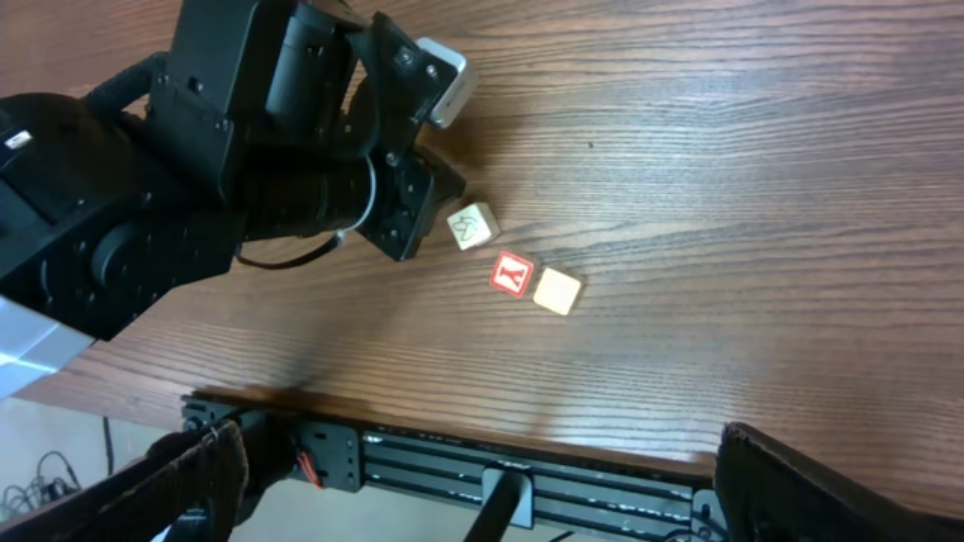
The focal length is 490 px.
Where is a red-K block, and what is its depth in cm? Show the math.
Pixel: (514, 270)
Opposite edges: (494, 266), (527, 280)
Size in the image = sqrt((527 - 494)^2 + (280 - 266)^2) = 36 px
True size ≈ 3.0 cm
Distance = focal length * true size / size in the image = 490 * 3.0 / 36 = 40.8 cm
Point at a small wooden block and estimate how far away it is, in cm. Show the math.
Pixel: (558, 291)
Opposite edges: (540, 284), (574, 299)
Size in the image = sqrt((574 - 540)^2 + (299 - 284)^2) = 37 px
True size ≈ 2.9 cm
Distance = focal length * true size / size in the image = 490 * 2.9 / 37 = 38.4 cm
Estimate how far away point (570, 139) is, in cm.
40.0
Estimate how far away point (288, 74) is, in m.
0.20
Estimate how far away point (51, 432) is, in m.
1.95
